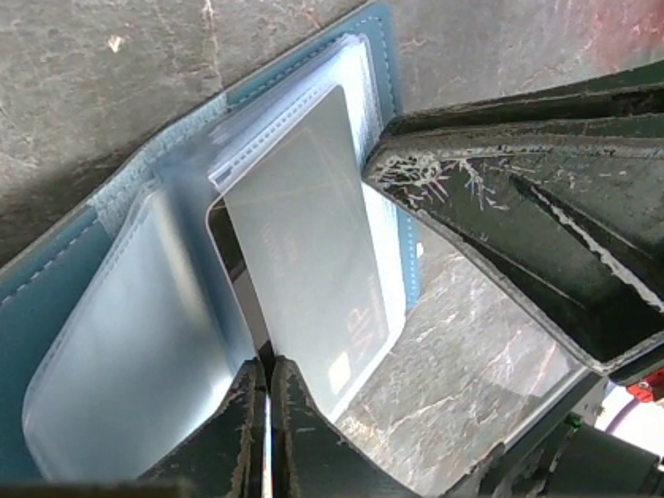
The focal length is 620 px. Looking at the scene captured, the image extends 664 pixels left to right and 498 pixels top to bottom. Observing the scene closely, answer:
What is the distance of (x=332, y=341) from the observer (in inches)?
6.56

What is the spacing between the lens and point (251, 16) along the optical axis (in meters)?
0.137

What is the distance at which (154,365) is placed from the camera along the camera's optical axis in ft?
0.406

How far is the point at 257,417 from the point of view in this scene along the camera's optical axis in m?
0.106

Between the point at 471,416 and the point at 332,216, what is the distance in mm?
202

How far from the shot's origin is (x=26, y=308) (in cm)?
10.7

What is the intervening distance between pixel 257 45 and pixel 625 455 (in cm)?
37.6

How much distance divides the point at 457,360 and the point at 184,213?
193mm

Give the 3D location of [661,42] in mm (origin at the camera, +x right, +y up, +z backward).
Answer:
(182, 114, -371)

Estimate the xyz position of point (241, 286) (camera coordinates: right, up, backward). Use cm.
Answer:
(-1.9, -0.8, -13.0)

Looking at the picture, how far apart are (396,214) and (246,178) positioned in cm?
7.2

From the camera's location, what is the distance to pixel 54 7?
103 mm

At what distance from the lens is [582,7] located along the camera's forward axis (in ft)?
0.895

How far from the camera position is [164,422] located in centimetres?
12.9

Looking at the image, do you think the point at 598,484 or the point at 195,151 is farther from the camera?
the point at 598,484

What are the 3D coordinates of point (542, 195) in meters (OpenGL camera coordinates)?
(0.050, 0.012, -0.154)

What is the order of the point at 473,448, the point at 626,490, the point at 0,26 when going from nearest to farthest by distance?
the point at 0,26
the point at 473,448
the point at 626,490

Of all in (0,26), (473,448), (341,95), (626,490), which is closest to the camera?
(0,26)

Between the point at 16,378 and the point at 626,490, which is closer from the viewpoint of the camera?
the point at 16,378

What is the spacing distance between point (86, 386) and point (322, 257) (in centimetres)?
6.4

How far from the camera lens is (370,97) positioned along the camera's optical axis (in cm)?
16.9

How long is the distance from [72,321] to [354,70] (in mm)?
92

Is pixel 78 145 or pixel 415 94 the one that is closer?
pixel 78 145
